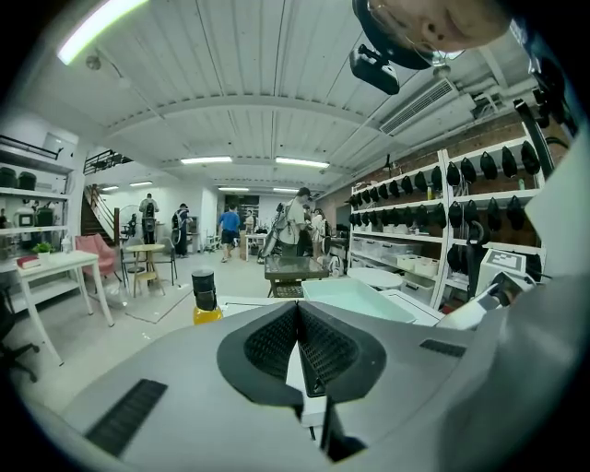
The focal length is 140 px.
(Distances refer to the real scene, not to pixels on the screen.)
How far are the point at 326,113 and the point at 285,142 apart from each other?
4.735 feet

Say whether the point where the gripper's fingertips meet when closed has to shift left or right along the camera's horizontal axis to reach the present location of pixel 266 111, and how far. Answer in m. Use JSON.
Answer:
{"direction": "left", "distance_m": 0.513}

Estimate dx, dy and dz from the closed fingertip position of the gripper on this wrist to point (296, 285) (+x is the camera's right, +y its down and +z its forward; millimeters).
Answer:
(-6, 603, 1632)

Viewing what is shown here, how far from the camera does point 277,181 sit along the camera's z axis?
501.9cm

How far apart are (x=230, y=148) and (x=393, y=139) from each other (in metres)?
3.650

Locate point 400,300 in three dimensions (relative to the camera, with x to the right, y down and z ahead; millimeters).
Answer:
(458, 287, 495)

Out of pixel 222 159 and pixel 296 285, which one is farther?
pixel 222 159

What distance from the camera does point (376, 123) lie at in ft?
6.188

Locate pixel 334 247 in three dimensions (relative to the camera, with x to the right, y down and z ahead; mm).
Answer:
(1362, 459, 4885)

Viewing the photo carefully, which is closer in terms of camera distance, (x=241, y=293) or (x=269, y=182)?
(x=241, y=293)

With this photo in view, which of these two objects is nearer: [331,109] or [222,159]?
[331,109]

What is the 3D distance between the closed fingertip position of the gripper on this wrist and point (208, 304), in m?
0.175

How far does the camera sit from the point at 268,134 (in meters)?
2.592

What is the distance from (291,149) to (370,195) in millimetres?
2245

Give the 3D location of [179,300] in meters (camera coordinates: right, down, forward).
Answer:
(-1.777, 1.010, 1.633)

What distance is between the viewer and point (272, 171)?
14.596 feet

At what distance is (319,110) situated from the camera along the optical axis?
5.533 ft

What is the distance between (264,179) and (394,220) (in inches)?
178.05

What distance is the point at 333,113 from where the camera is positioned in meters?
1.728

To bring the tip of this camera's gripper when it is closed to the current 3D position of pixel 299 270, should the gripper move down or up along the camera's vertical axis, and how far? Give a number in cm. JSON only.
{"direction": "down", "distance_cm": 29.5}

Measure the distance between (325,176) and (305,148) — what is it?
1.653 meters

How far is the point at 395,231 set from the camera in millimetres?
2001

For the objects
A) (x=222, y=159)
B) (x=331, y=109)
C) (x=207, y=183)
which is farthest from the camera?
(x=207, y=183)

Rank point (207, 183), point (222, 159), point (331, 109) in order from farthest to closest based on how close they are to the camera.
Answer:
point (207, 183), point (222, 159), point (331, 109)

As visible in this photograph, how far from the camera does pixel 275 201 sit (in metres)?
5.092

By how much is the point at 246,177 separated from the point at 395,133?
4787 mm

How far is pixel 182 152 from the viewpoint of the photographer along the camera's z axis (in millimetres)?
2795
